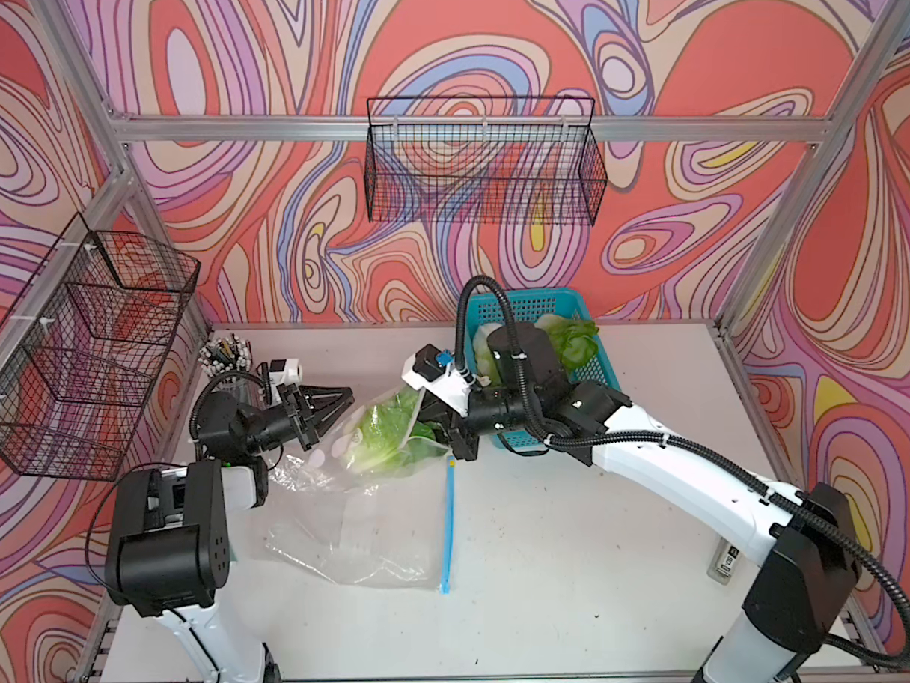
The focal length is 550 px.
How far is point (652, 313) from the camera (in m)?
1.261
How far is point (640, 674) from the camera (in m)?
0.821
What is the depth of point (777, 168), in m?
0.987
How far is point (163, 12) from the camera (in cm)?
79.4
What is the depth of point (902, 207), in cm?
79.3
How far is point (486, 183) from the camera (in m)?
1.029
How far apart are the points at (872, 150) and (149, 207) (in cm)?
121.4
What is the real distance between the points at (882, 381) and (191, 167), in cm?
118.1
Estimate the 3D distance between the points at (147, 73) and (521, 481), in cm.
90.0
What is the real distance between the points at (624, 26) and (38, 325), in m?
0.929
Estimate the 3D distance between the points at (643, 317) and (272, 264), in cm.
83.4
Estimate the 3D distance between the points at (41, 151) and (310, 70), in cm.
40.5
